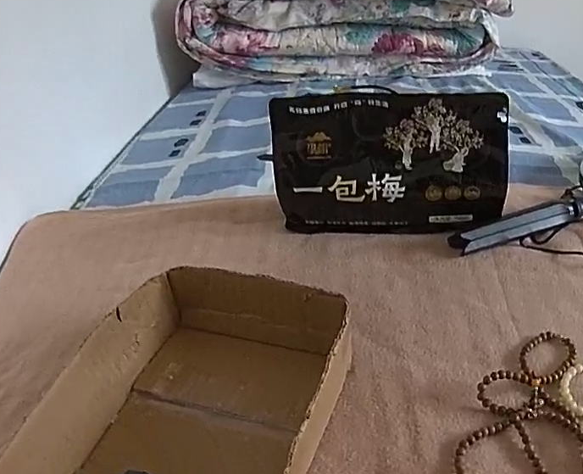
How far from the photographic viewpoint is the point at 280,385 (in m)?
0.376

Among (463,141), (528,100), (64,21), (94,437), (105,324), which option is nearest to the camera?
(94,437)

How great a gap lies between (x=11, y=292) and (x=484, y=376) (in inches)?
19.49

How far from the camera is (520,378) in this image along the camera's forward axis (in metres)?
0.343

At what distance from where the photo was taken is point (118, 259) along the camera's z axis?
564 mm

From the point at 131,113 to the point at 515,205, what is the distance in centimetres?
75.0

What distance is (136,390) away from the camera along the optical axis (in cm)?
38.4

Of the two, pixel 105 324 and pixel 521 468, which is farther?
pixel 105 324

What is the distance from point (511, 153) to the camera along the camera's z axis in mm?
753

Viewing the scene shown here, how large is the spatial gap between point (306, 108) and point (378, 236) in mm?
156

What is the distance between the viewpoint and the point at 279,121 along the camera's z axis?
51.5 centimetres

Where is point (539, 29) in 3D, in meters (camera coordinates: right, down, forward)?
(0.767, -0.714, 1.479)

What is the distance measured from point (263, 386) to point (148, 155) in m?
0.607

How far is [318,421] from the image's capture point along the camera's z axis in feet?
1.028

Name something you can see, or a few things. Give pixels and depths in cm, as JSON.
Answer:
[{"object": "folded floral quilt", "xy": [341, 9], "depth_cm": 108.8}, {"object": "black snack bag", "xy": [387, 161], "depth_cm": 51.6}]

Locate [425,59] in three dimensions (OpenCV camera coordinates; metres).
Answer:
(0.293, -0.417, 1.133)

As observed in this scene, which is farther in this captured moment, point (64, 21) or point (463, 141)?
point (64, 21)

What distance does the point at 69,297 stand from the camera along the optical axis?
514 mm
